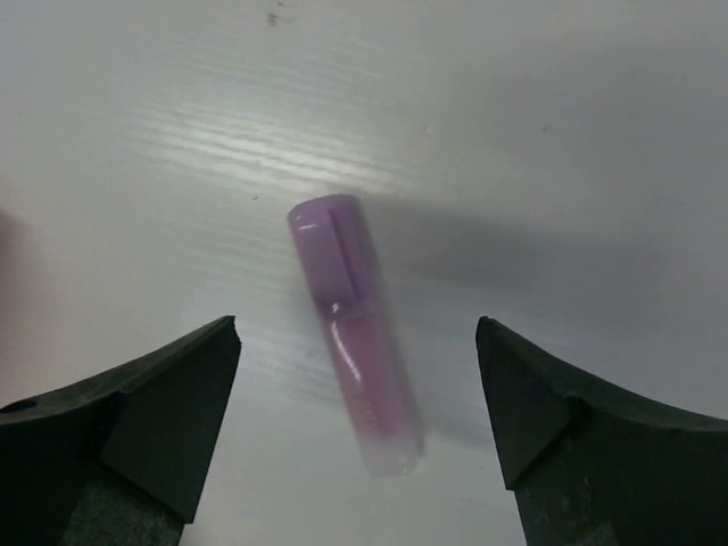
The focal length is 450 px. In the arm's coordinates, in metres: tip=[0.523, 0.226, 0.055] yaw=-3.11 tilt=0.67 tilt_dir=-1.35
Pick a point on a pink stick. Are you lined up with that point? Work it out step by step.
Pink stick: at (355, 336)
Going straight down, the gripper lands at: (367, 309)
Error right in the image ~ -0.004 m
Error up in the image ~ -0.011 m
Image right, in the arm's axes = (cos(yaw), sin(yaw)) = (cos(-3.11), sin(-3.11)) = (-1.000, -0.032)
Image up, in the arm's axes = (-sin(yaw), cos(yaw)) = (0.032, -1.000)
Move = error right * image right + error up * image up = -0.004 * (-1.000, -0.032) + (-0.011) * (0.032, -1.000) = (0.004, 0.011) m
New position = tip + move = (0.523, 0.226) + (0.004, 0.011) = (0.527, 0.237) m
Distance to move = sqrt(0.004**2 + 0.011**2) = 0.012 m
Lined up (within 0.02 m)? 0.012 < 0.02, so yes
